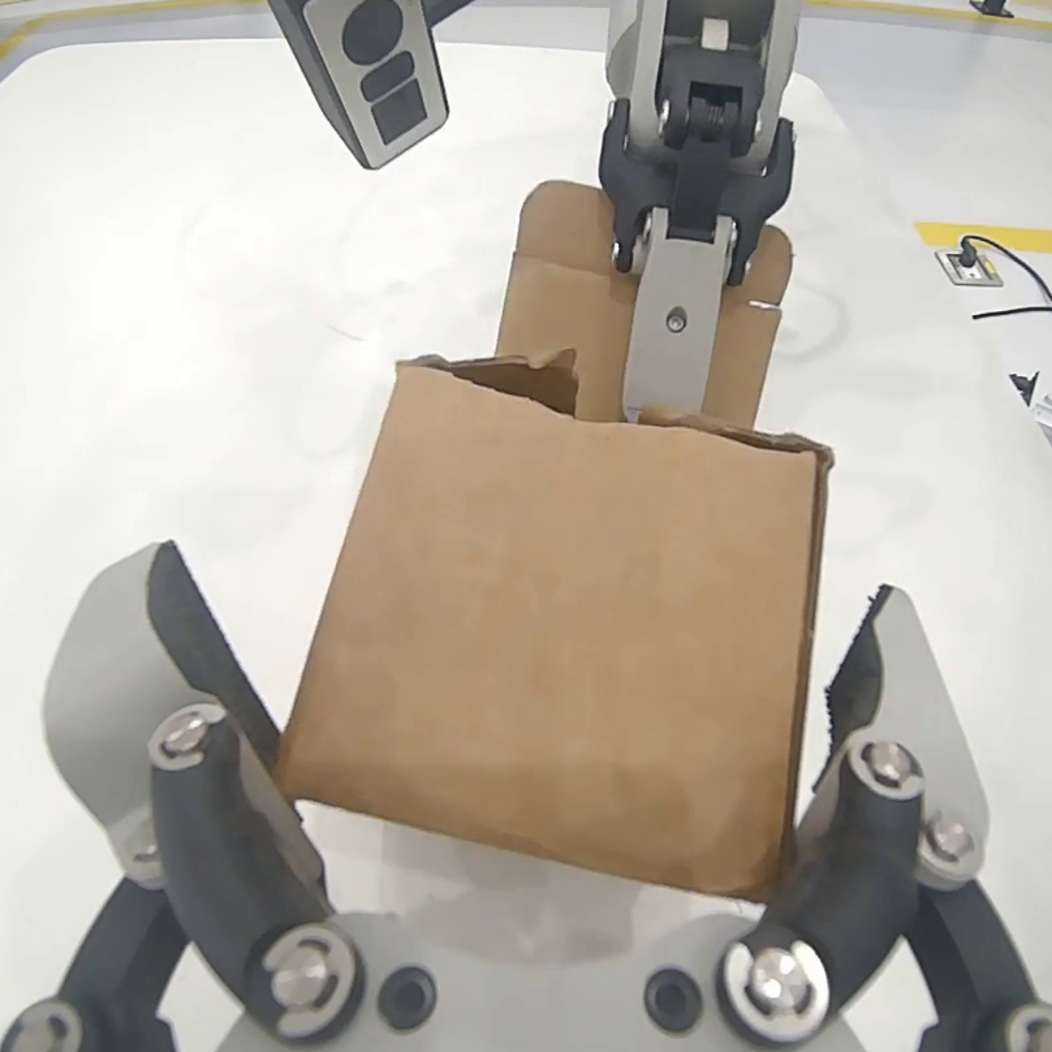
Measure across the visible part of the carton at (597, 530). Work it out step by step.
True size ≈ 8.3 cm
Edge pixels: (366, 475), (817, 584)
Size in pixels = √((817 - 366)² + (584 - 475)²) = 464 px
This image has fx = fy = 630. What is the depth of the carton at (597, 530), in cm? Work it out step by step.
Distance = focal length × true size / size in pixels = 630 × 8.3 / 464 = 11.3 cm
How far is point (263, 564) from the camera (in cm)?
20.3
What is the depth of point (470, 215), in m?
0.320
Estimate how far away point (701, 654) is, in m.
0.104
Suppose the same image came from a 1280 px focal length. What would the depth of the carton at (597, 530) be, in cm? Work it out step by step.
Distance = focal length × true size / size in pixels = 1280 × 8.3 / 464 = 22.9 cm
